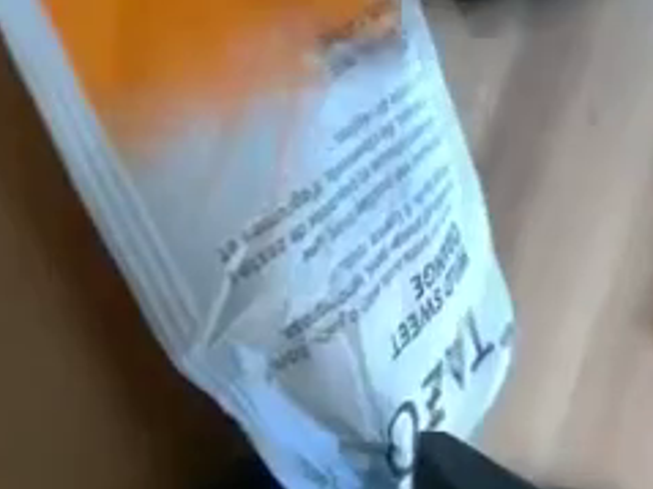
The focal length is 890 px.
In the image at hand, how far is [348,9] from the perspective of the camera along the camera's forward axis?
10.2 cm

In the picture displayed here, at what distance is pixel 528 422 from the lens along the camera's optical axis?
146mm

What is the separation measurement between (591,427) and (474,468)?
0.246 feet

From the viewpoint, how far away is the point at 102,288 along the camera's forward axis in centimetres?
9.2

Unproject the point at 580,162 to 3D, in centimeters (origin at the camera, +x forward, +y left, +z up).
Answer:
(15.5, -4.3, 1.4)

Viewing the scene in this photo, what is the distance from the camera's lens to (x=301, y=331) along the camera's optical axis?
0.308 ft

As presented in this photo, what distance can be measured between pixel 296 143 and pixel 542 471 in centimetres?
8.3

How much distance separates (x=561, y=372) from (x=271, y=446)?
0.248 ft

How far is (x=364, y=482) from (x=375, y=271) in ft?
0.078

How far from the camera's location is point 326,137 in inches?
3.84

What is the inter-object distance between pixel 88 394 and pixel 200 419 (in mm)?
15

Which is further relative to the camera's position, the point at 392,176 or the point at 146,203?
the point at 392,176

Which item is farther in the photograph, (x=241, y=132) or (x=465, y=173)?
(x=465, y=173)

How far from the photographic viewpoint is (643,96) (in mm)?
169

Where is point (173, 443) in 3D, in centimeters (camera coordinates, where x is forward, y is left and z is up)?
(9.8, 1.7, -2.3)

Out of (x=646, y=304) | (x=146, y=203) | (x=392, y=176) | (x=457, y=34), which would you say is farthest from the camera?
(x=646, y=304)

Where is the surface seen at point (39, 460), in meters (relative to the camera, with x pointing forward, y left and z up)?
(0.087, 0.029, -0.022)

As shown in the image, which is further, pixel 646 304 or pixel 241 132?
pixel 646 304

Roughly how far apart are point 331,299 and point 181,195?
21mm

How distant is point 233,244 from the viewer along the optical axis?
0.089 meters

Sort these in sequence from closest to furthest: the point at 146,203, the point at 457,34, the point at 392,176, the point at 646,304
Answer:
the point at 146,203 < the point at 392,176 < the point at 457,34 < the point at 646,304

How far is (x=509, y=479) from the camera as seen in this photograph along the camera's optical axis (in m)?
0.090

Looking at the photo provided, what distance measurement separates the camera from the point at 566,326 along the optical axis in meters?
0.153
